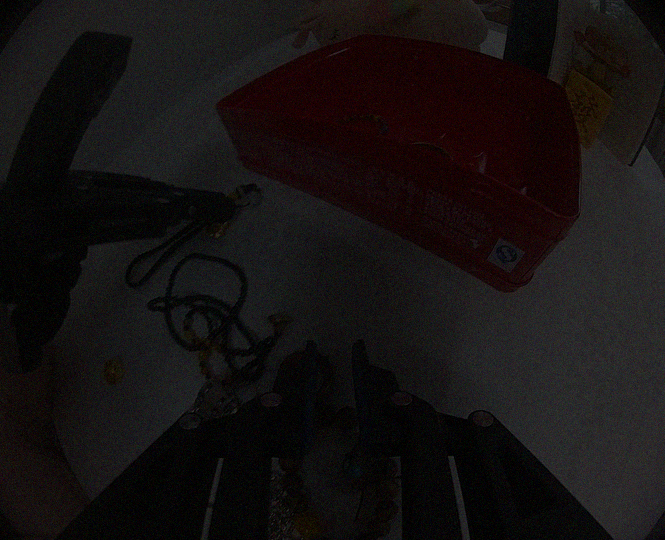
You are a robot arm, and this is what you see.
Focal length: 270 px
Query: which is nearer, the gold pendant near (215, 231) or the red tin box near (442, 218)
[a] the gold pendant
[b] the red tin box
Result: b
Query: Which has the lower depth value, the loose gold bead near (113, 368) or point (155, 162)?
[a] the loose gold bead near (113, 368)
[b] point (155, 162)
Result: a
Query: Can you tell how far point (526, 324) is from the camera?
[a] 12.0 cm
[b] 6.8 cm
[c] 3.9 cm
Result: a
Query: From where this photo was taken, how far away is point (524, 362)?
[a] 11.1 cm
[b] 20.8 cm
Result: a
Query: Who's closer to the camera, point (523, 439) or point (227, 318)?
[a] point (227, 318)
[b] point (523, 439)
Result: b
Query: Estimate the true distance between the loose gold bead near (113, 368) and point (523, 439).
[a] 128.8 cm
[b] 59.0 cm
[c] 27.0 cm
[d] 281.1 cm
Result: c
